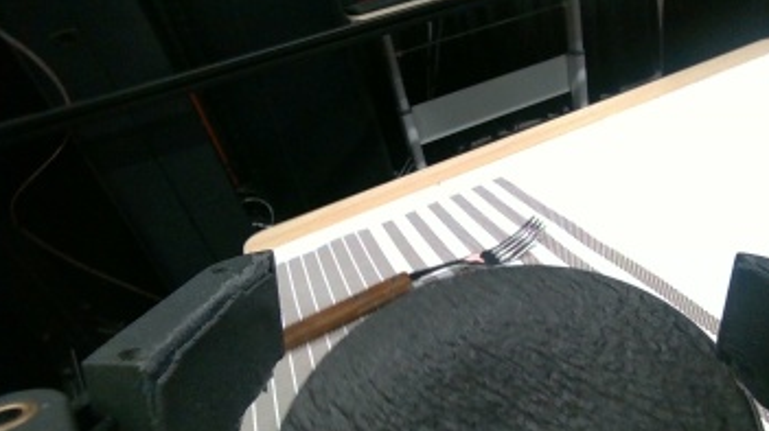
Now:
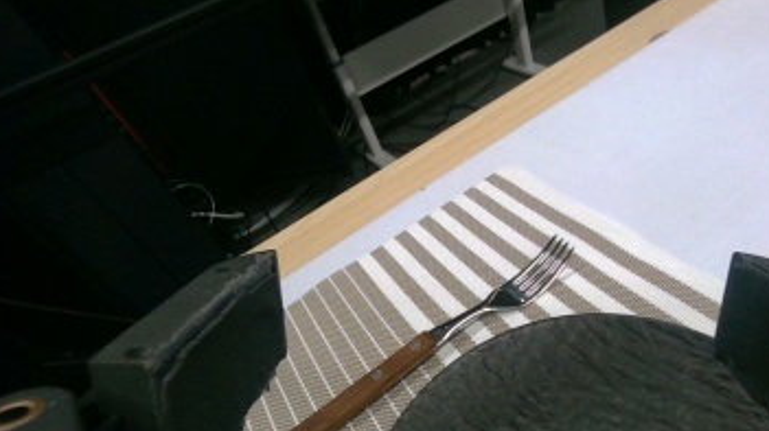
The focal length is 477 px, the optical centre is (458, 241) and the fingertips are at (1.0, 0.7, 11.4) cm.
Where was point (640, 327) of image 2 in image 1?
[580, 278]
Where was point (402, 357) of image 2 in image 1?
[380, 288]
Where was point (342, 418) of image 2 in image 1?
[321, 328]
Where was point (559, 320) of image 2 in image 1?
[512, 267]
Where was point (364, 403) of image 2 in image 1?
[342, 319]
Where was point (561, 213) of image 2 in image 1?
[544, 205]
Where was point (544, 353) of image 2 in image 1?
[492, 290]
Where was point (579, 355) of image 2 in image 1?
[522, 295]
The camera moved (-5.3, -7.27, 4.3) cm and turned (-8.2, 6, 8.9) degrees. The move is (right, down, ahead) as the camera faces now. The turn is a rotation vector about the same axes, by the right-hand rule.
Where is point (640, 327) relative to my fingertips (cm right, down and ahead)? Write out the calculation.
Match in image 1: (580, 278)
Lens distortion: small
Corrected for the turn = (580, 278) rotated by (8.2, -6, -8.9) degrees = (527, 195)
Disparity in y = 195 − 327 = -132 px
Pixels from centre = 195 − 241 = -46 px
Depth = (focal length × move down − pixels from centre × move ahead) ÷ disparity = (477 × (-7.27) − (-46) × 4.3) ÷ (-132) = (-3467.79 − (-197.8)) ÷ (-132) = -3269.99 ÷ (-132) = 24.8 cm
Right of the camera = (x − centre x) × depth ÷ focal length = (640 − 458) × 24.8 ÷ 477 = 9.5 cm
Down from the camera = (y − centre y) × depth ÷ focal length = (327 − 241) × 24.8 ÷ 477 = 4.5 cm
Offset = (right, down, depth) − fingertips = (9.5, 4.5, 24.8) − (1.0, 0.7, 11.4) = (8.5, 3.8, 13.4) cm
Would the fingertips close on that exact spot? no
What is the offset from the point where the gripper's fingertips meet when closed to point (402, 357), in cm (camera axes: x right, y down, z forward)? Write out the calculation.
Match in image 1: (380, 288)
Lens distortion: small
Corrected for the turn = (380, 288) rotated by (8.2, -6, -8.9) degrees = (331, 236)
Disparity in y = 236 − 357 = -121 px
Pixels from centre = 236 − 241 = -5 px
Depth = (focal length × move down − pixels from centre × move ahead) ÷ disparity = (477 × (-7.27) − (-5) × 4.3) ÷ (-121) = (-3467.79 − (-21.5)) ÷ (-121) = -3446.29 ÷ (-121) = 28.5 cm
Right of the camera = (x − centre x) × depth ÷ focal length = (402 − 458) × 28.5 ÷ 477 = -3.3 cm
Down from the camera = (y − centre y) × depth ÷ focal length = (357 − 241) × 28.5 ÷ 477 = 6.9 cm
Offset = (right, down, depth) − fingertips = (-3.3, 6.9, 28.5) − (1.0, 0.7, 11.4) = (-4.3, 6.2, 17.1) cm
Would the fingertips close on that exact spot? no
